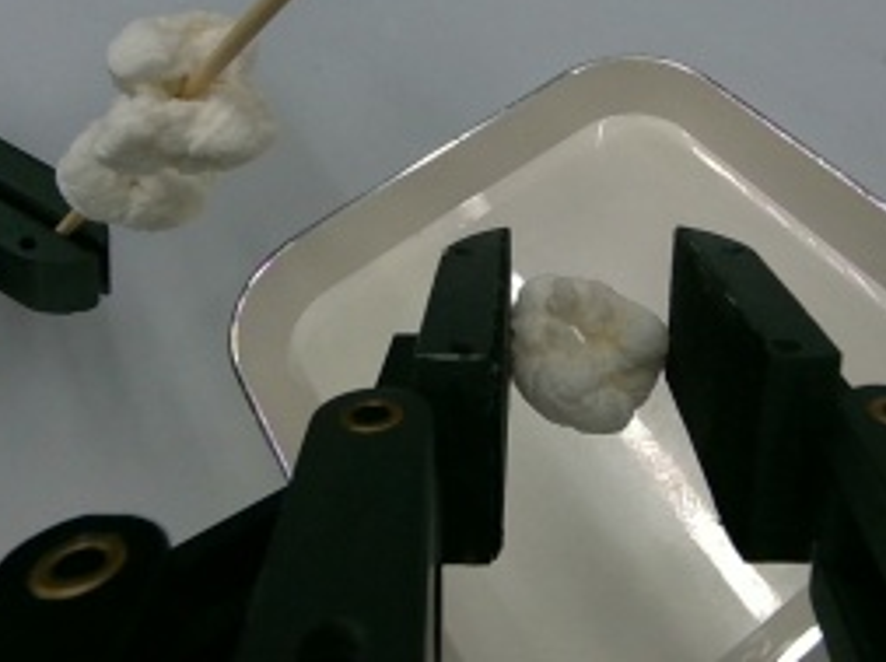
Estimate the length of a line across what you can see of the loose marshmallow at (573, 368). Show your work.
Real span ≈ 1.7 cm
Endpoints: (551, 422), (608, 290)
Span in pixels = √((608 − 551)² + (422 − 290)²) = 144 px
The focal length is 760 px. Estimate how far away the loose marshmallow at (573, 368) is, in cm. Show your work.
Depth = focal length × real span / span in pixels = 760 × 1.7 / 144 = 9.0 cm
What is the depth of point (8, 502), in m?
0.190
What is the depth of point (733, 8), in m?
0.254
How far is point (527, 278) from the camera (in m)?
0.202
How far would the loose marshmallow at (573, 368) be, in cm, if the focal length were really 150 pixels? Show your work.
Depth = focal length × real span / span in pixels = 150 × 1.7 / 144 = 1.8 cm
